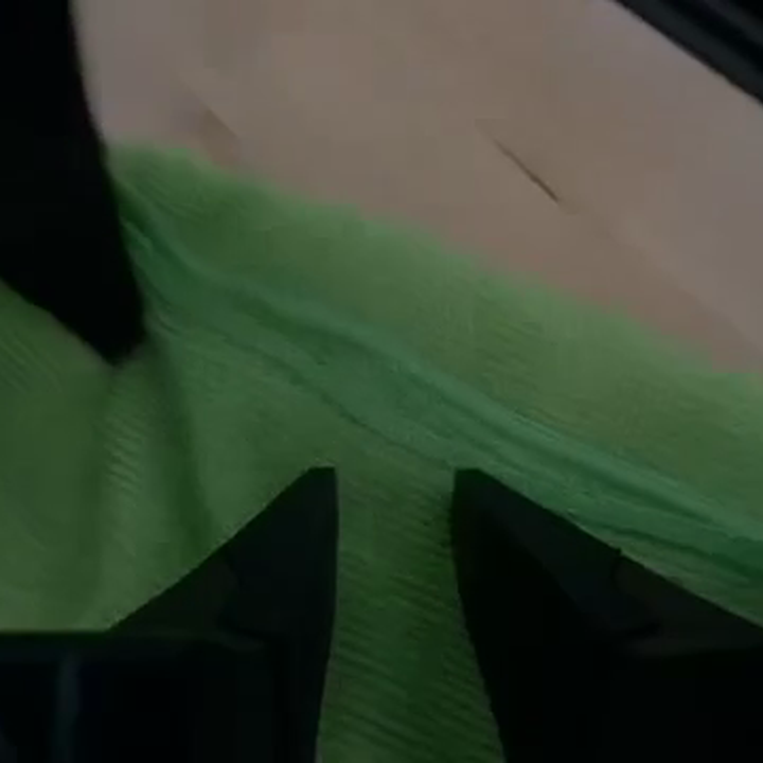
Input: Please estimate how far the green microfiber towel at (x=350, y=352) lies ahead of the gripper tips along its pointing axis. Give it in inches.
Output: 1.4 inches forward.
